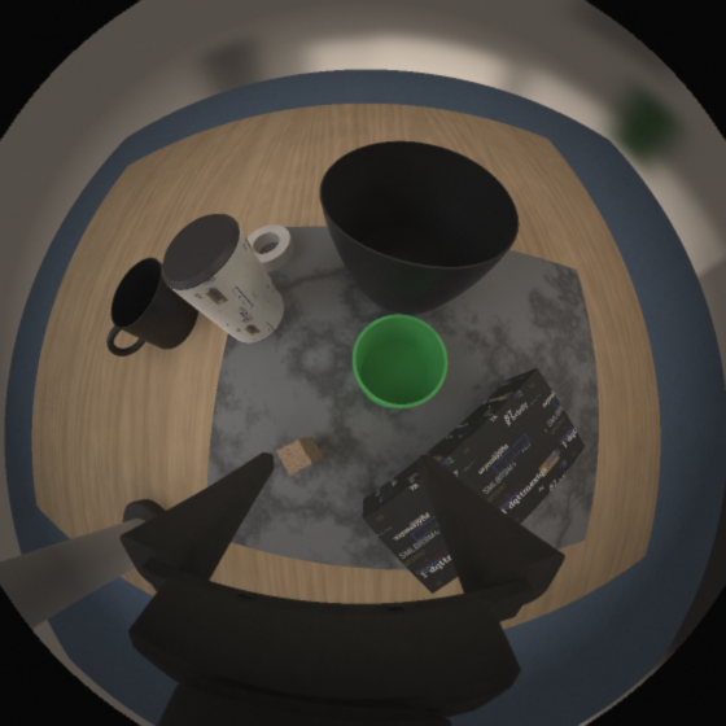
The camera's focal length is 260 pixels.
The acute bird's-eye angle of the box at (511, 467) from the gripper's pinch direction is 36°.
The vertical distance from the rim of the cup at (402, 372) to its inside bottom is 4.6 cm.
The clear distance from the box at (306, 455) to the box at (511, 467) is 5.3 cm.
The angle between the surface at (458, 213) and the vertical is 12°.
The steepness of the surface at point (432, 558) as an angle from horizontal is 0°.
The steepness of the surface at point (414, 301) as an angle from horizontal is 78°.
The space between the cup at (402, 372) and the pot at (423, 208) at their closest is 1.2 cm.
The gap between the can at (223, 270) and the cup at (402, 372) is 8.6 cm.
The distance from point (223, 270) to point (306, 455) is 13.8 cm.
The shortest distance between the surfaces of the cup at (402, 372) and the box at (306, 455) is 5.9 cm.
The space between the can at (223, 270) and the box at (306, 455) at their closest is 10.6 cm.
